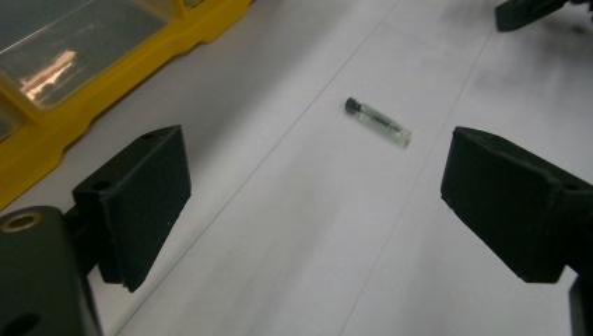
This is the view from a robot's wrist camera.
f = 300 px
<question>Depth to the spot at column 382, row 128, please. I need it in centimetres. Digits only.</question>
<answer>22.3</answer>
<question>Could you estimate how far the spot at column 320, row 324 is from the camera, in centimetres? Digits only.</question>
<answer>15.6</answer>
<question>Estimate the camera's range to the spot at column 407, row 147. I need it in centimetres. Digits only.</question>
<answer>21.6</answer>
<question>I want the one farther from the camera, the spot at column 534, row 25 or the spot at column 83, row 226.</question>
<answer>spot at column 534, row 25</answer>
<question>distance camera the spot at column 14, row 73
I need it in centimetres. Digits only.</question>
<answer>21.4</answer>
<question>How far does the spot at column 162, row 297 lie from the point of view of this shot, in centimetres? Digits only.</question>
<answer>15.6</answer>
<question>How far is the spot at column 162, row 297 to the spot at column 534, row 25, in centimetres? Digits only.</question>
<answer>40.1</answer>
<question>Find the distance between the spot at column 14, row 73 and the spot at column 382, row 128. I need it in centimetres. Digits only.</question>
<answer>26.5</answer>
